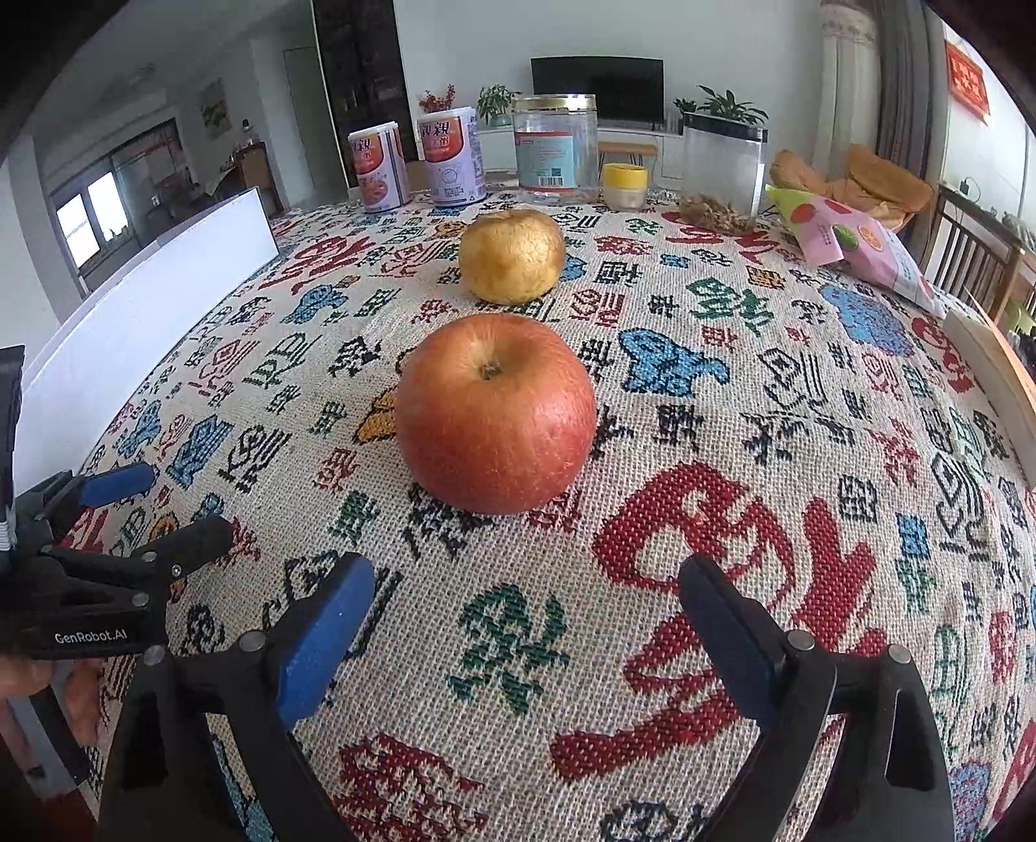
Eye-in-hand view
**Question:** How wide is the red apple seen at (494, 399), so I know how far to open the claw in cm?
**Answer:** 6.2 cm

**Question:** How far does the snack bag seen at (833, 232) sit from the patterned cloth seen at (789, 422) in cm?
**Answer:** 24.8 cm

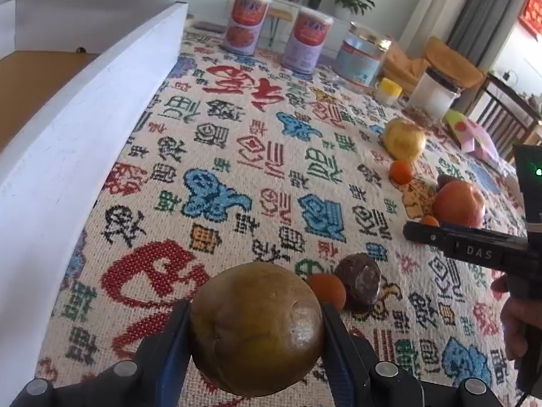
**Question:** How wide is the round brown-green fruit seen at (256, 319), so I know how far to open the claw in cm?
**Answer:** 4.3 cm

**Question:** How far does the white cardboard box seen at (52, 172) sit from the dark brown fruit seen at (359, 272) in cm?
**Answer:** 20.6 cm

